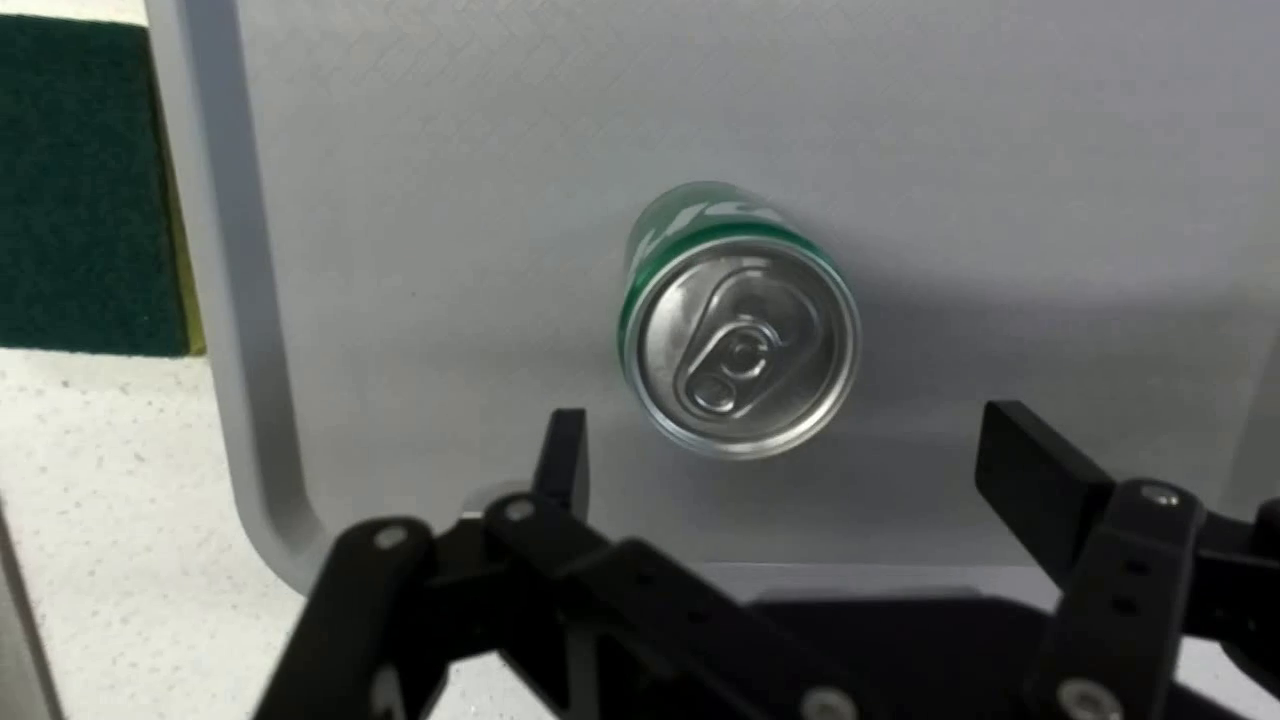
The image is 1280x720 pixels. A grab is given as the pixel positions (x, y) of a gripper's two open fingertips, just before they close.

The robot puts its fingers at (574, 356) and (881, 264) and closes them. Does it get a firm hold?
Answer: Yes

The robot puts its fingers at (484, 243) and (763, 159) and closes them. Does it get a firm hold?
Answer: No

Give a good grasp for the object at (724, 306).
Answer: [[594, 368], [864, 255]]

